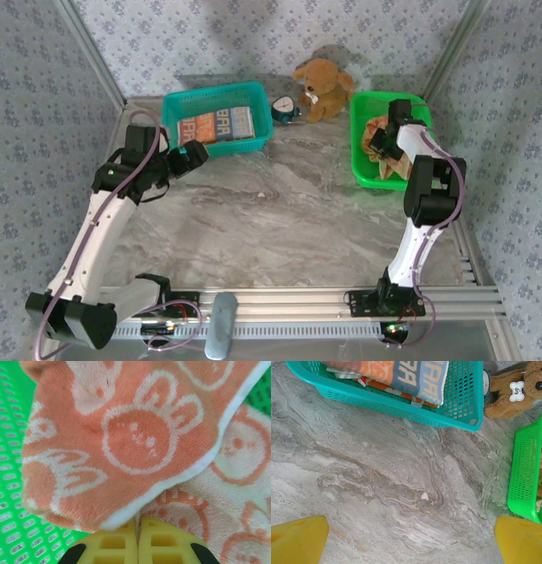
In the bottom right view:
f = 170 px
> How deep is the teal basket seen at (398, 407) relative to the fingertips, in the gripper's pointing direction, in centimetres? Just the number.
19.9
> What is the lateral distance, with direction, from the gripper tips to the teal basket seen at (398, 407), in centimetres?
left: 1.9
